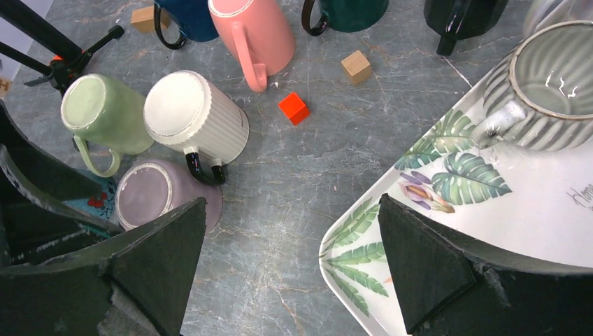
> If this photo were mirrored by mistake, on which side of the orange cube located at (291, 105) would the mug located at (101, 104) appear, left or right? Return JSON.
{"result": "right"}
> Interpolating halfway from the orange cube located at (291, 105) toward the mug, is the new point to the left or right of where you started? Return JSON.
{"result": "left"}
